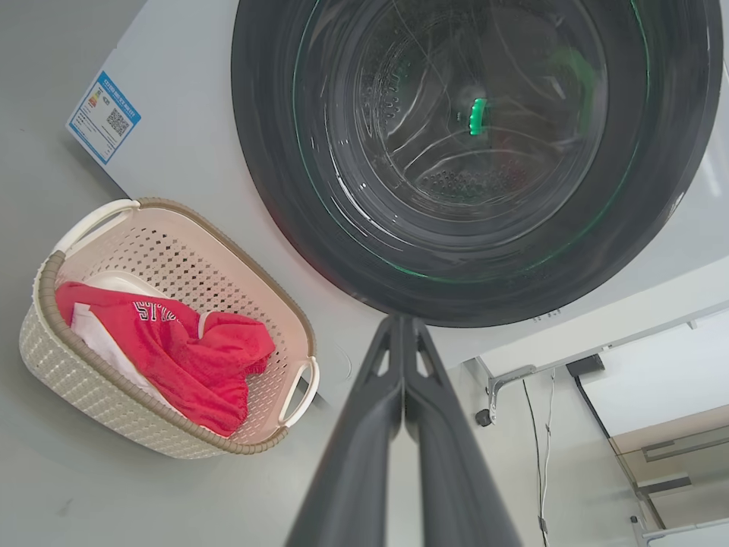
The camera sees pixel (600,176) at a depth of 321mm.
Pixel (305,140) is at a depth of 386mm.
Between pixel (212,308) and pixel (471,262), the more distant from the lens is pixel (212,308).
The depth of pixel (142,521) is 365mm.
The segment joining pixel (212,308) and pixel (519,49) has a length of 439mm.
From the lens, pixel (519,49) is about 333mm away.
